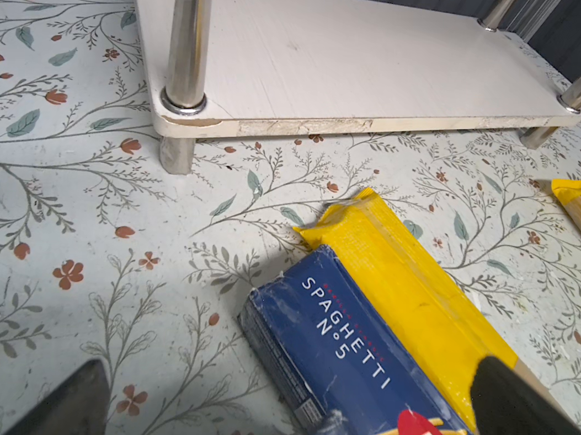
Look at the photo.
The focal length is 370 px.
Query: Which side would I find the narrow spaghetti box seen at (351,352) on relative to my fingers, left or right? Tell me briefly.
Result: Right, I think.
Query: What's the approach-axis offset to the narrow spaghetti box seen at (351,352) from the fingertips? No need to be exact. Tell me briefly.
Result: 8 centimetres forward.
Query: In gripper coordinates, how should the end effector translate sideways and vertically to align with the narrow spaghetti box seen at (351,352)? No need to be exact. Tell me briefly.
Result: Move 3 centimetres right and 9 centimetres down.
